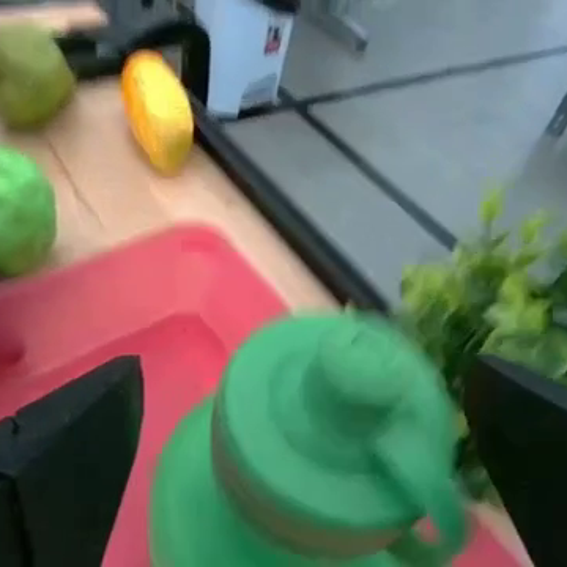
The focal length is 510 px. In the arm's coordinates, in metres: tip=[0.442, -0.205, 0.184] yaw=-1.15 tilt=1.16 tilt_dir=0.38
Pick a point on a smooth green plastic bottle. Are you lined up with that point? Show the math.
Smooth green plastic bottle: pixel (322, 449)
Spot straight below the gripper: (301, 374)
Offset right in the image ≈ 0.001 m
Offset up in the image ≈ -0.022 m
Image right, in the arm's axes = (cos(yaw), sin(yaw)) = (cos(-1.15), sin(-1.15)) = (0.408, -0.913)
Image up, in the arm's axes = (-sin(yaw), cos(yaw)) = (0.913, 0.408)
Move = offset right * image right + offset up * image up = 0.001 * (0.408, -0.913) + (-0.022) * (0.913, 0.408) = (-0.020, -0.010) m
Target = tip + move = (0.442, -0.205) + (-0.020, -0.010) = (0.422, -0.215) m
Distance to move = sqrt((-0.020)^2 + (-0.010)^2) = 0.022 m
Lined up (within 0.02 m)? 0.022 >= 0.02, so no
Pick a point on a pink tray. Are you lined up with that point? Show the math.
Pink tray: pixel (62, 340)
Spot straight below the gripper: (301, 374)
Offset right in the image ≈ -0.103 m
Offset up in the image ≈ 0.117 m
Image right, in the arm's axes = (cos(yaw), sin(yaw)) = (cos(-1.15), sin(-1.15)) = (0.408, -0.913)
Image up, in the arm's axes = (-sin(yaw), cos(yaw)) = (0.913, 0.408)
Move = offset right * image right + offset up * image up = -0.103 * (0.408, -0.913) + 0.117 * (0.913, 0.408) = (0.065, 0.142) m
Target = tip + move = (0.442, -0.205) + (0.065, 0.142) = (0.507, -0.063) m
Distance to move = sqrt(0.065^2 + 0.142^2) = 0.156 m
Lined up (within 0.02 m)? 0.156 >= 0.02, so no
